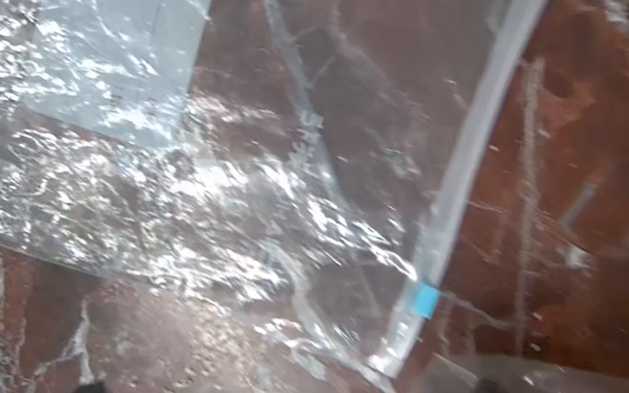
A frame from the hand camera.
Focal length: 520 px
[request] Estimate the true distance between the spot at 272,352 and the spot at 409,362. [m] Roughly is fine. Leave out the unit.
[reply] 0.07
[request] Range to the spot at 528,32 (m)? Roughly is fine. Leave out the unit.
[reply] 0.23
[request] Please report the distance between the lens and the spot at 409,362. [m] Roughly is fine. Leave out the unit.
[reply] 0.27
